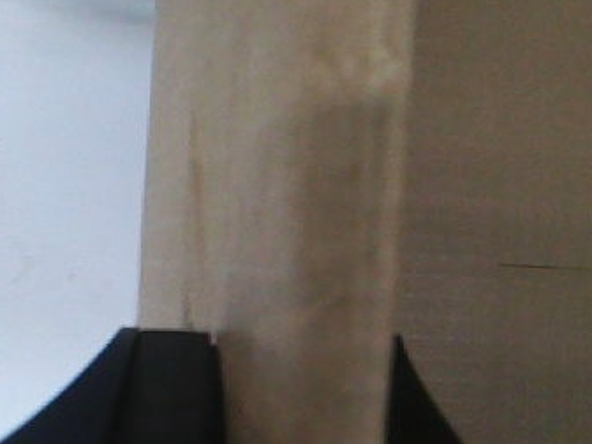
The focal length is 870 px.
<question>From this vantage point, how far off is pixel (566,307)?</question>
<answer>0.362 m</answer>
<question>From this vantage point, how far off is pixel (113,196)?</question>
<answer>0.602 m</answer>
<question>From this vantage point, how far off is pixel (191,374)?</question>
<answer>0.101 m</answer>
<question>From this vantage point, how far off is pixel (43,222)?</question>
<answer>0.575 m</answer>
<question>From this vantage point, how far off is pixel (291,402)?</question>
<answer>0.079 m</answer>
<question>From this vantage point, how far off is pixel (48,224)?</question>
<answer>0.576 m</answer>
